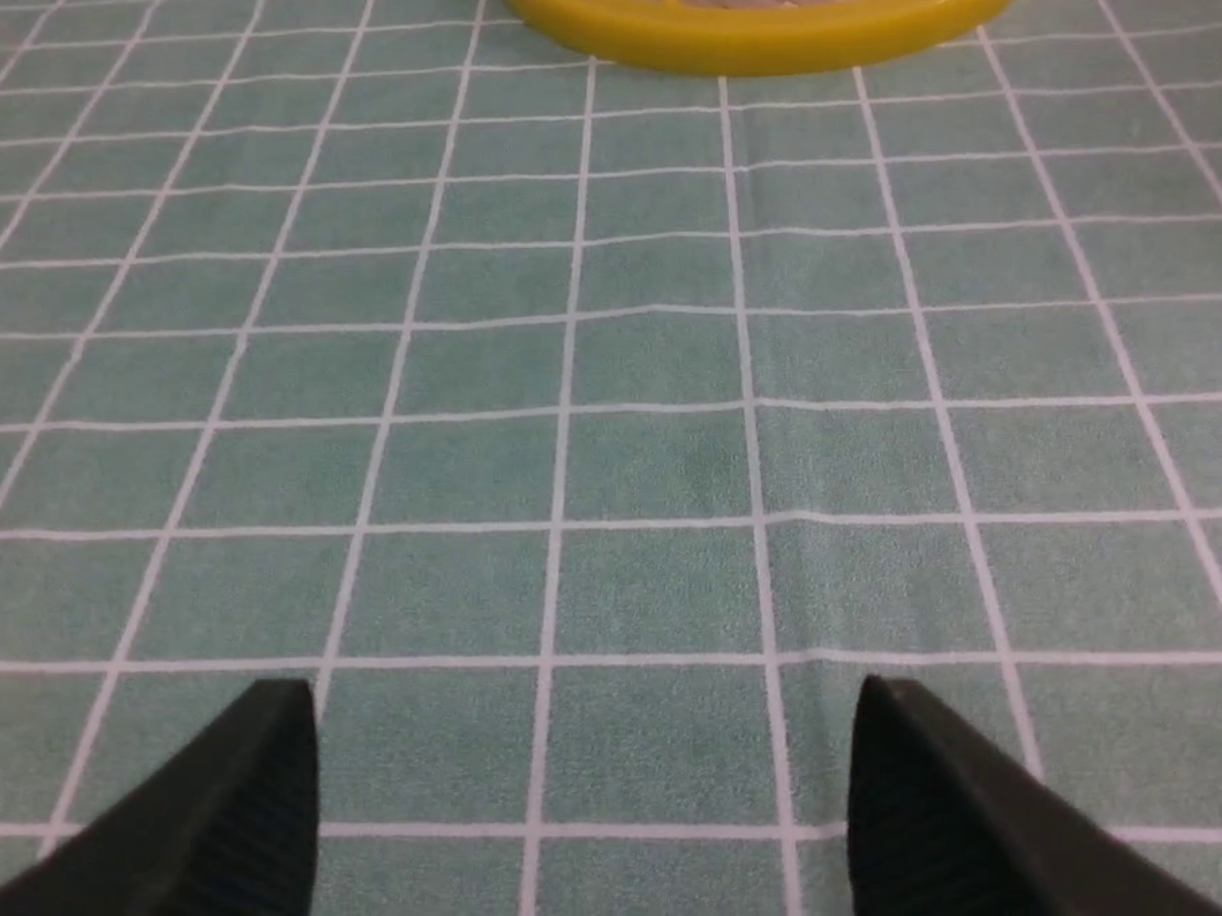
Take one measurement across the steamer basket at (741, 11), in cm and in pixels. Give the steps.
Real size: about 18.6 cm
Opposite edges: (515, 10), (1000, 10)
Size in the image = 1000 - 515 = 485 px
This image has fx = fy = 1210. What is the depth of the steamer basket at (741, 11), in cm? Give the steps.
Distance from the camera = focal length * real size / size in the image = 1210 * 18.6 / 485 = 46.4 cm
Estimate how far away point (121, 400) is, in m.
0.354
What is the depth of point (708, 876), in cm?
23.3
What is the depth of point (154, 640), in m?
0.289
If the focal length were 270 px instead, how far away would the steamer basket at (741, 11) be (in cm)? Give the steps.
Distance from the camera = focal length * real size / size in the image = 270 * 18.6 / 485 = 10.4 cm
